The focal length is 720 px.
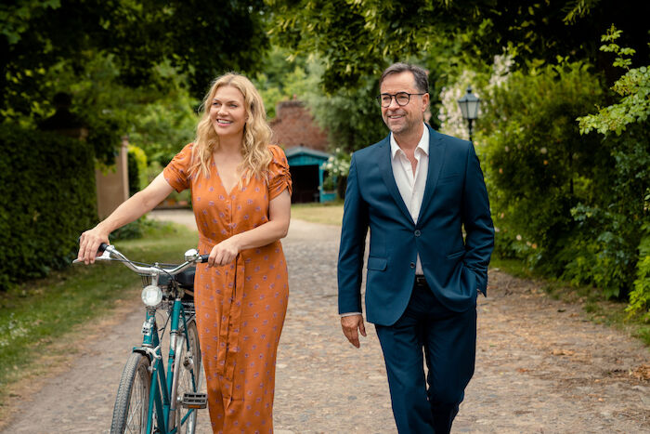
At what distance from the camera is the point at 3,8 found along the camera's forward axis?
876 cm

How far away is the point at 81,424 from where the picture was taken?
4.85 m

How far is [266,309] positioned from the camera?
3449 millimetres

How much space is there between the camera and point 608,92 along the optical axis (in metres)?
8.59

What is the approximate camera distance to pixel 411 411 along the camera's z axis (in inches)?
126

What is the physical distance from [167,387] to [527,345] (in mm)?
4268

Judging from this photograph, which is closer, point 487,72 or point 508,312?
point 508,312

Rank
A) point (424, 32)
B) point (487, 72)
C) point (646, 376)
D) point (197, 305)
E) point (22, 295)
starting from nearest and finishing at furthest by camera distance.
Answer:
point (197, 305), point (646, 376), point (424, 32), point (22, 295), point (487, 72)

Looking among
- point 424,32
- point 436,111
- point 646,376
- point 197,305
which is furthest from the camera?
point 436,111

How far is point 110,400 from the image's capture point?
538 cm

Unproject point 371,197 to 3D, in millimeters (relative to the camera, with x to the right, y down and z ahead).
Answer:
(211, -88, 3252)

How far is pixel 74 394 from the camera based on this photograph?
18.2 ft

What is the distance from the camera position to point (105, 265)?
1436 centimetres

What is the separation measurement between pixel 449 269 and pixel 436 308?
7.2 inches

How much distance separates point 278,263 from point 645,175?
5396 millimetres

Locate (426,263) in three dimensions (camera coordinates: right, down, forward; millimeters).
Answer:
(445, 203, 3156)

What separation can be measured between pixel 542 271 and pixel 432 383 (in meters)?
8.05

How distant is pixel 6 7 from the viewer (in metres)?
8.74

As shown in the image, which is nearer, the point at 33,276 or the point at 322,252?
the point at 33,276

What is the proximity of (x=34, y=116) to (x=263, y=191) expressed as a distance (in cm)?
1169

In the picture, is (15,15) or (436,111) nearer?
(15,15)

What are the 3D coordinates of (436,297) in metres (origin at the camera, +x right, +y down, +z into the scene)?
(0.49, 0.35, 3.15)

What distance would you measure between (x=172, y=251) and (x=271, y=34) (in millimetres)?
7888
